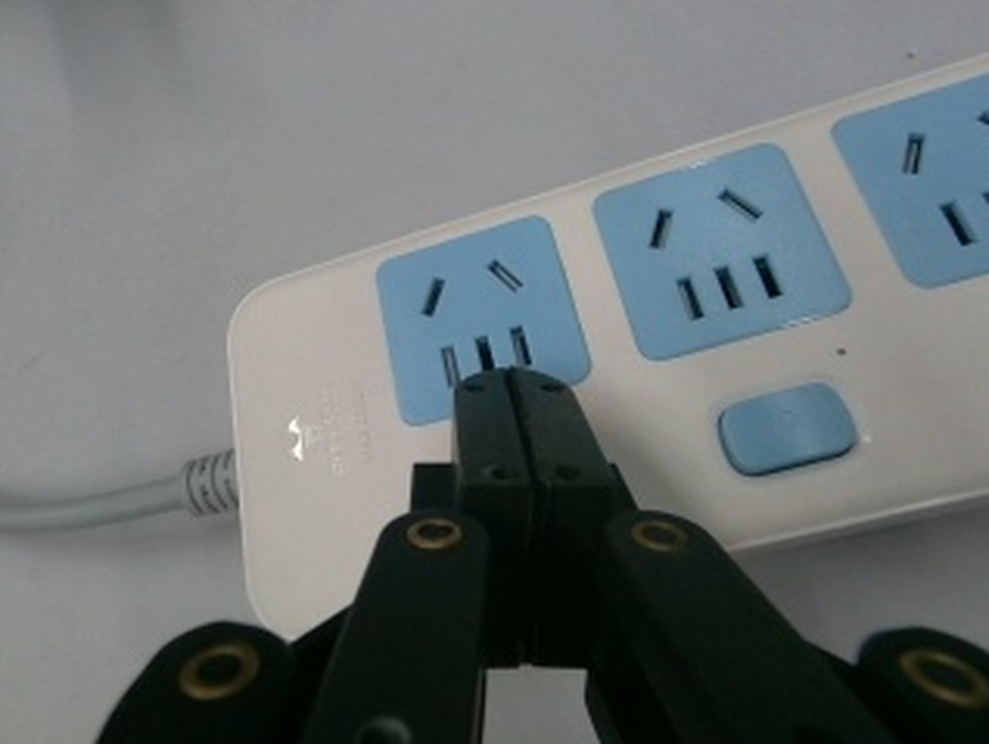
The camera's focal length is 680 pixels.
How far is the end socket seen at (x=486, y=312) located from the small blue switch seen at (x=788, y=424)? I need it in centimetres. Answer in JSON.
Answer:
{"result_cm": 5.2}
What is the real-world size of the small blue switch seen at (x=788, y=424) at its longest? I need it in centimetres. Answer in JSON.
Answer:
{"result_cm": 1.9}
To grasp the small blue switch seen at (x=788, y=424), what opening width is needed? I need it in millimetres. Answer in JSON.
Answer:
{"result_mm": 11}
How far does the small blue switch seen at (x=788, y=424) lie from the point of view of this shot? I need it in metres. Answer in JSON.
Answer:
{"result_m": 0.102}
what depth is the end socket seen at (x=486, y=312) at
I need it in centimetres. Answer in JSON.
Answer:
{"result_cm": 12.2}
